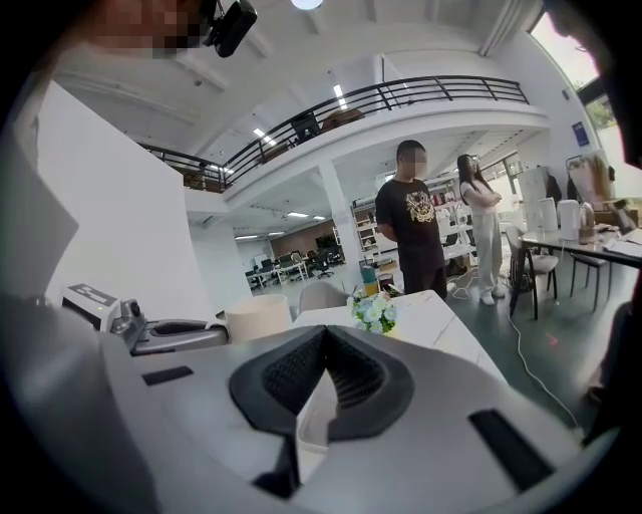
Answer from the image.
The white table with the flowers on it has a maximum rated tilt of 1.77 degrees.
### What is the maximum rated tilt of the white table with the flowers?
1.77 degrees

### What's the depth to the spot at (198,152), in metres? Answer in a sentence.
I'd say 3.52m.

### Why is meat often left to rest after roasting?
Resting lets the juices settle back through the meat, so less is lost when it is cut.

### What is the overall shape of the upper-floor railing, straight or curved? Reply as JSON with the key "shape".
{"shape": "curved"}

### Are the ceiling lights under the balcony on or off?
They are on.

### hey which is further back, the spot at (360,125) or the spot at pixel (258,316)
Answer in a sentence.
The spot at (360,125) is more distant.

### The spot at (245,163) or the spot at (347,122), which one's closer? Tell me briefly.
Looks like the spot at (347,122).

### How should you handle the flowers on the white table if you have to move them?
Hold them gently from the base and keep them upright so the petals aren't crushed.

